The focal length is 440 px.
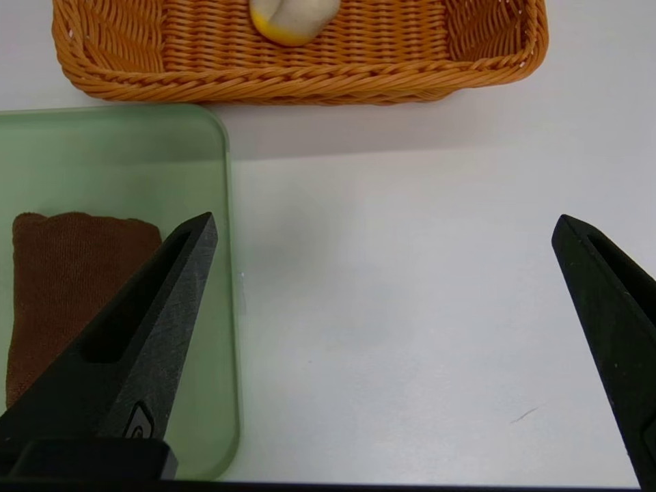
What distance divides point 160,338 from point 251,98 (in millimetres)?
272

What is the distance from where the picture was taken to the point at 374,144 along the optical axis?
1.147 feet

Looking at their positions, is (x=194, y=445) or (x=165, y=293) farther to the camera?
(x=194, y=445)

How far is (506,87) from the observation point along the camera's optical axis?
1.200 feet

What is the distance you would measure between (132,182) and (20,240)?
0.289 ft

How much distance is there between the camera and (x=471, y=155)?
351 mm

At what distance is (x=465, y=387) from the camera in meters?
0.314

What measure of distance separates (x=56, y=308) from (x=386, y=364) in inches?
8.26

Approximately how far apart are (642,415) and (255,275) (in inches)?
10.67

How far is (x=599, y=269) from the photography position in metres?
0.092

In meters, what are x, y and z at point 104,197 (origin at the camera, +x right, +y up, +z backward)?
(-0.163, 0.036, -0.329)

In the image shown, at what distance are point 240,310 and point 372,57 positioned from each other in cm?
21.8

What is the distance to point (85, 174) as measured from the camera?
0.332m

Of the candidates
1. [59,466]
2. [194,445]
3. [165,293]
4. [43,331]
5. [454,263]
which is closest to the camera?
[59,466]

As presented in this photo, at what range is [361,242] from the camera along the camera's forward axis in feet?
1.093

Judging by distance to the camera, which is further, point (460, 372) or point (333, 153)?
point (333, 153)

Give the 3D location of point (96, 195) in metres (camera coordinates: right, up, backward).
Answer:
(-0.169, 0.037, -0.330)

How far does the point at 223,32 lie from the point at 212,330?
0.223m

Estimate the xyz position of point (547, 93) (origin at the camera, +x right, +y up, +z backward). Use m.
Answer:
(0.185, 0.128, -0.366)

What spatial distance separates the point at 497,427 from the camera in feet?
1.015

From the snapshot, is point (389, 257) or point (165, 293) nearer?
point (165, 293)

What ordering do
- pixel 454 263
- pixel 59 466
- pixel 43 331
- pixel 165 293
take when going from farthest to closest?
pixel 454 263
pixel 43 331
pixel 165 293
pixel 59 466

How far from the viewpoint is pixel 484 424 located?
1.016ft
